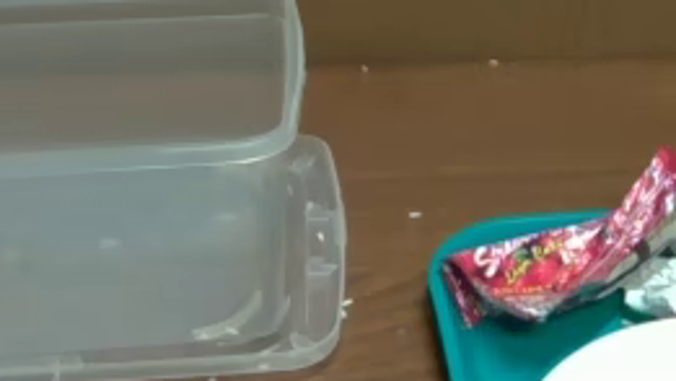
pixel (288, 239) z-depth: 42.3 cm.
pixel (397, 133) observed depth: 52.4 cm.
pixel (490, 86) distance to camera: 57.6 cm.
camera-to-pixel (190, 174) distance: 29.1 cm.
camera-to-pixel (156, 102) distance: 45.7 cm.
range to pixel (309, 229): 42.7 cm.
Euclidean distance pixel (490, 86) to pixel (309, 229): 21.2 cm.
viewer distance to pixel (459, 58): 61.7 cm.
